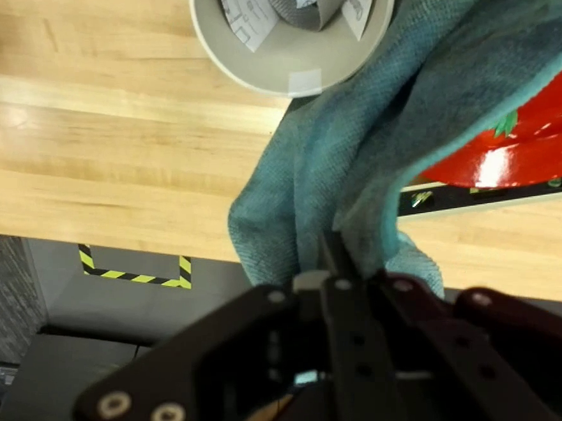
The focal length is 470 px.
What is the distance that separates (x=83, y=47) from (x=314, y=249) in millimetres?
292

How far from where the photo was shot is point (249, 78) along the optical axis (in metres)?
0.26

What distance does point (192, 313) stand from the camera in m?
2.13

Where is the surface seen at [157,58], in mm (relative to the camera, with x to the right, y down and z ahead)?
(-99, -122, 372)

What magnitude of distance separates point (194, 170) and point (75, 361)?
210.1cm

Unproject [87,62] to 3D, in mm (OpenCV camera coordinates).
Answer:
(-157, -121, 376)

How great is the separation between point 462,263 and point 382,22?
1.141 feet

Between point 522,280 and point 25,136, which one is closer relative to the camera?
point 25,136

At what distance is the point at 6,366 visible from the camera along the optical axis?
249.2cm

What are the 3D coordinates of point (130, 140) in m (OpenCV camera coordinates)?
(-0.138, -0.064, 0.425)

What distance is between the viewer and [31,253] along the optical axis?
1.89 m

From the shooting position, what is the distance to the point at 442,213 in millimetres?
448

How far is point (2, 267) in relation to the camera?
1956 millimetres

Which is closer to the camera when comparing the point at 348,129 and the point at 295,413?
the point at 295,413

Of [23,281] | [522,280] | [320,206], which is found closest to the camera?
[320,206]

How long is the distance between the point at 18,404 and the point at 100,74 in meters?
2.18

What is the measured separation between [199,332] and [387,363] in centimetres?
4.1

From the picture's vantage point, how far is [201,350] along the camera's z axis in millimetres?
96

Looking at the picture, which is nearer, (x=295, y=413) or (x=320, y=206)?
(x=295, y=413)

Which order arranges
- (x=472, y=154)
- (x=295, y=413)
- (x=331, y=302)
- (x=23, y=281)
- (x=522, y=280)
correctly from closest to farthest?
1. (x=295, y=413)
2. (x=331, y=302)
3. (x=472, y=154)
4. (x=522, y=280)
5. (x=23, y=281)

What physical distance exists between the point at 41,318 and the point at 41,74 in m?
2.15

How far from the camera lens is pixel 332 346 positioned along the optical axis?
93mm

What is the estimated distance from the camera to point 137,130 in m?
0.42
